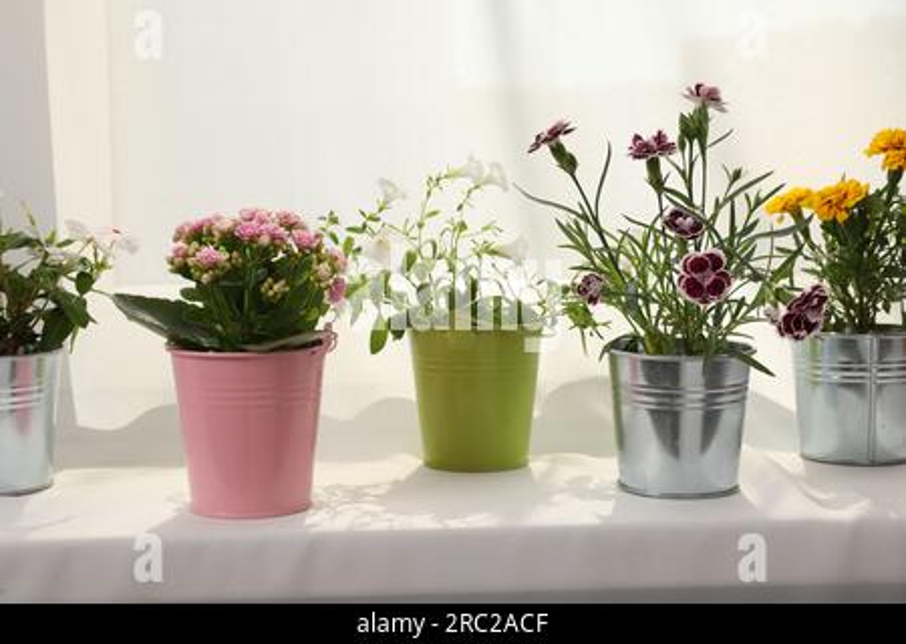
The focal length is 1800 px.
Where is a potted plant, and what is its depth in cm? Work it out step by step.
Location: (675, 300)
Endpoints: (687, 91), (687, 498)
Span in the image = 498 - 91 = 407 px
Real span ~ 31.5 cm
Depth = focal length * real span / span in the image = 1800 * 31.5 / 407 = 139.3 cm
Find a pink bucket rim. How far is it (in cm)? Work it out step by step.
Location: (254, 355)
Endpoints: (172, 355), (335, 345)
Span in the image = sqrt((335 - 172)**2 + (355 - 345)**2) = 163 px
Real span ~ 12.5 cm
Depth = focal length * real span / span in the image = 1800 * 12.5 / 163 = 138.0 cm
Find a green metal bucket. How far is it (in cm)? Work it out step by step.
Location: (476, 397)
Endpoints: (468, 331), (484, 469)
Span in the image = sqrt((484 - 468)**2 + (469 - 331)**2) = 139 px
Real span ~ 11.6 cm
Depth = focal length * real span / span in the image = 1800 * 11.6 / 139 = 150.2 cm
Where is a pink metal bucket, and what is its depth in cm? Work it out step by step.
Location: (250, 429)
Endpoints: (242, 518), (256, 355)
Span in the image = sqrt((256 - 242)**2 + (518 - 355)**2) = 164 px
Real span ~ 12.2 cm
Depth = focal length * real span / span in the image = 1800 * 12.2 / 164 = 133.9 cm
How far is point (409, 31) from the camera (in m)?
1.536
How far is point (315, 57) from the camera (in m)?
1.534
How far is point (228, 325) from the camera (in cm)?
133.1
